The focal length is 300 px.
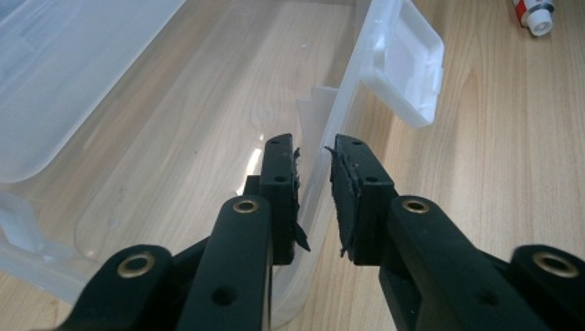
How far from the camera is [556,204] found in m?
0.19

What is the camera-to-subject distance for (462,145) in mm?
214

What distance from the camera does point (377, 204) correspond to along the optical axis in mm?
81

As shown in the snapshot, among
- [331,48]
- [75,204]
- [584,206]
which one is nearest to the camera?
[584,206]

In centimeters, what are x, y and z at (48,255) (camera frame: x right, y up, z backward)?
(-16.8, -6.2, -20.5)

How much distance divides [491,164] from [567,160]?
48 mm

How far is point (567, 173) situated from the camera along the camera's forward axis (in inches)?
7.68

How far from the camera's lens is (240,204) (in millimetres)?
78

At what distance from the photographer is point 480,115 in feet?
0.74

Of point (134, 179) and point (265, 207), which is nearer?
point (265, 207)

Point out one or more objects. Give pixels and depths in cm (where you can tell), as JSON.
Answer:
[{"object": "tube", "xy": [534, 13]}, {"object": "latch", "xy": [407, 65], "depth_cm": 16.0}]

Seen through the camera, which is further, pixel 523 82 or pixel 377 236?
pixel 523 82

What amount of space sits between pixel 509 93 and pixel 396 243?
23.0 centimetres

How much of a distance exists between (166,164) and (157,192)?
0.02m

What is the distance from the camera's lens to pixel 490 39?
0.26m

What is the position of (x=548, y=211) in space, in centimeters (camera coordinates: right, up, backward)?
(15.9, -2.9, -18.4)

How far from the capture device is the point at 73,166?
0.799 feet

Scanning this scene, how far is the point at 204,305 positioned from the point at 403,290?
4.7 cm
